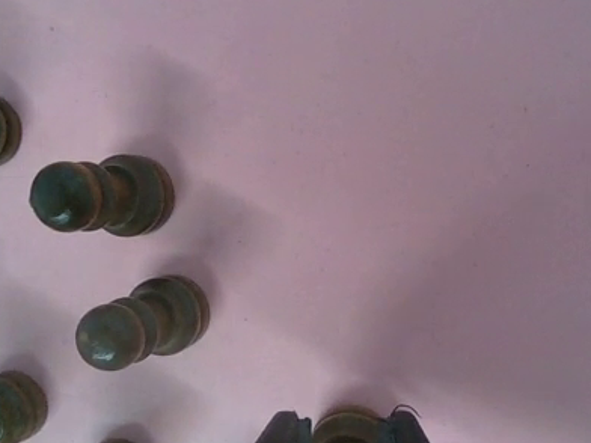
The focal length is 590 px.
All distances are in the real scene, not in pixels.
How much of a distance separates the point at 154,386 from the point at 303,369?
0.032m

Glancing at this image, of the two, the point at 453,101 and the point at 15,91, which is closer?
the point at 453,101

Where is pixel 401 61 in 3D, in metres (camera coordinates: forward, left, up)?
(0.106, -0.019, 0.029)

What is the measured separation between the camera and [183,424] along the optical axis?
4.78 inches

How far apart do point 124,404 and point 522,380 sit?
0.262ft

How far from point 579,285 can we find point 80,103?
0.336 feet

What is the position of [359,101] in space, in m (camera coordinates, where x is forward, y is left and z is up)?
(0.109, -0.012, 0.022)

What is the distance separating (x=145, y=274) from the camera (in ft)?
0.399

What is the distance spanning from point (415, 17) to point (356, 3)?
11 mm

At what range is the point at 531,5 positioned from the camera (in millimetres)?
100

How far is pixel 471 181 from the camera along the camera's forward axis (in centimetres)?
10.4

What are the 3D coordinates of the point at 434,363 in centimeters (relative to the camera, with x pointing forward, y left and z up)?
(10.8, -2.6, -2.6)

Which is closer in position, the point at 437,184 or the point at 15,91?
the point at 437,184

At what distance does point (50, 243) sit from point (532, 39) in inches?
4.04

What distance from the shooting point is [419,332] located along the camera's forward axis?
108 mm

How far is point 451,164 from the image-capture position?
0.344 feet

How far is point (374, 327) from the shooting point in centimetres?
11.0

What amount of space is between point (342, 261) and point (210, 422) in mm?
43

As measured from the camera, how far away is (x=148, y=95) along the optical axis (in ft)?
0.392

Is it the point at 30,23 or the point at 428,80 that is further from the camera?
the point at 30,23

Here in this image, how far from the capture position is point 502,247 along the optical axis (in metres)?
0.103
